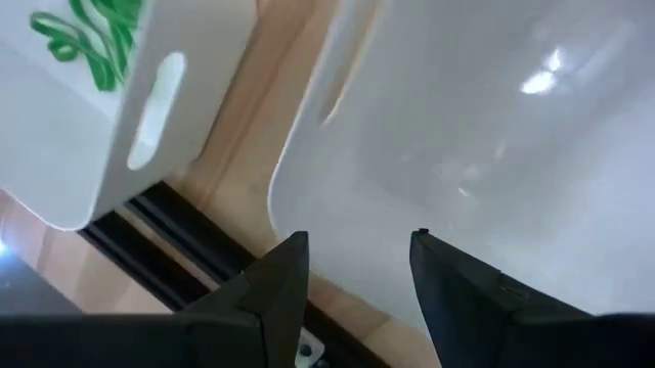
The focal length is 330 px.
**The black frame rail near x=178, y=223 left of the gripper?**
Yep.

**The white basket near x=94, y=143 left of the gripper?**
Yep.

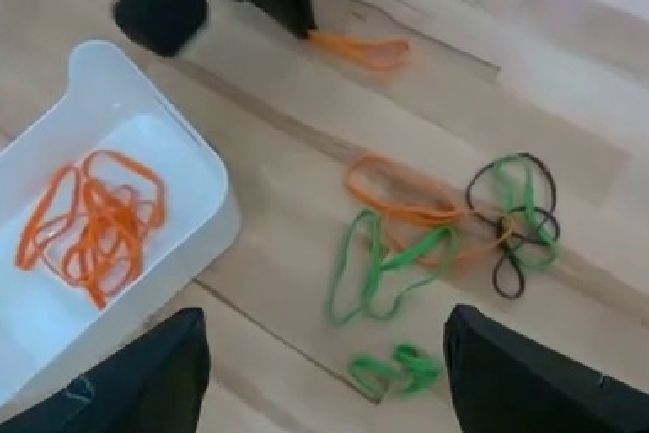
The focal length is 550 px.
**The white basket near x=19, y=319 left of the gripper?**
Yep.

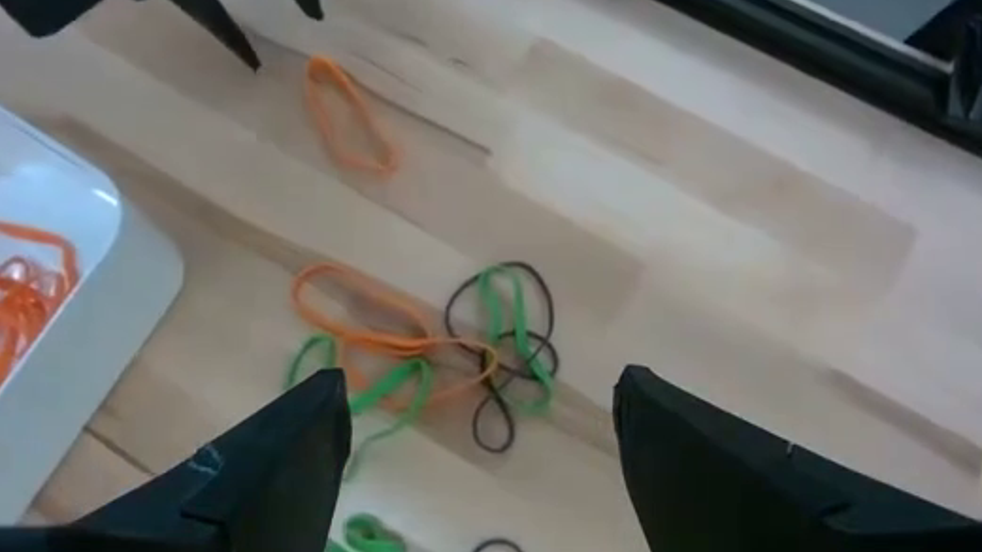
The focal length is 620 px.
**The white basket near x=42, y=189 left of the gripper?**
Yep.

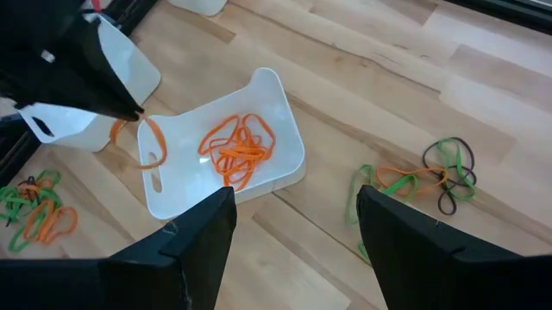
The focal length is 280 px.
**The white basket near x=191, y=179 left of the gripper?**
Yep.

